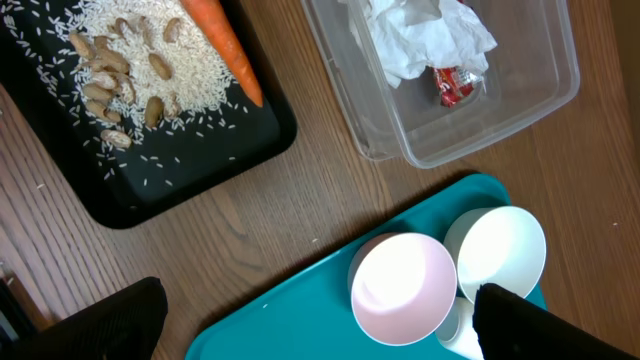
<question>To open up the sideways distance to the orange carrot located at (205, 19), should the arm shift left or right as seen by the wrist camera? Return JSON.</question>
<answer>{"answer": "right"}</answer>
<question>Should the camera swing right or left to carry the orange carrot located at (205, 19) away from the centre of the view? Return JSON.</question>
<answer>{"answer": "right"}</answer>
